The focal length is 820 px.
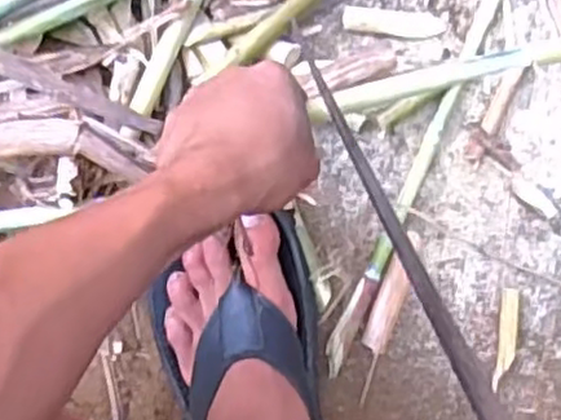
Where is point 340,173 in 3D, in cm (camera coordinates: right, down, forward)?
(4.3, -2.6, 58.2)

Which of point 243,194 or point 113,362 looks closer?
point 243,194

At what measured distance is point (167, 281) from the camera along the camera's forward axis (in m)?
0.56

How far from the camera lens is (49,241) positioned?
342 millimetres

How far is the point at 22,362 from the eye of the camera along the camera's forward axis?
0.998 feet

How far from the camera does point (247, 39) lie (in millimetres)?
563

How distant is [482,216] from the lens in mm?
580

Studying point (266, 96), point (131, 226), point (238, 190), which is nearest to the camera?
point (131, 226)

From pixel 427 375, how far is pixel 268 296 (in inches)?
5.72

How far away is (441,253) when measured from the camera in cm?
58.3

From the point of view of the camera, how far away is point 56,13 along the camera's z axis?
1.803 feet

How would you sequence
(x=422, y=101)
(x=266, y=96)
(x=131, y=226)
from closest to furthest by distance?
1. (x=131, y=226)
2. (x=266, y=96)
3. (x=422, y=101)

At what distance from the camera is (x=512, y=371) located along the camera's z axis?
1.911ft

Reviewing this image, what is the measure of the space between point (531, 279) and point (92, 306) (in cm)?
35.4

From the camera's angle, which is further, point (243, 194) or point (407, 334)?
point (407, 334)

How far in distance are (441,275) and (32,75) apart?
0.31 meters

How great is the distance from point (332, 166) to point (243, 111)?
0.517 ft

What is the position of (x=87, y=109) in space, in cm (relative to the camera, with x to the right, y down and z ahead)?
(-12.5, -6.6, 54.9)

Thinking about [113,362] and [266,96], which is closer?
[266,96]

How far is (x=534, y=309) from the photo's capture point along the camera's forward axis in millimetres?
582

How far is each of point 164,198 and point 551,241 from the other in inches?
12.69

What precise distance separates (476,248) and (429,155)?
7.5 centimetres

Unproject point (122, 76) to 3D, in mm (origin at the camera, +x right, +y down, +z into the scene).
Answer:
(-106, -90, 566)
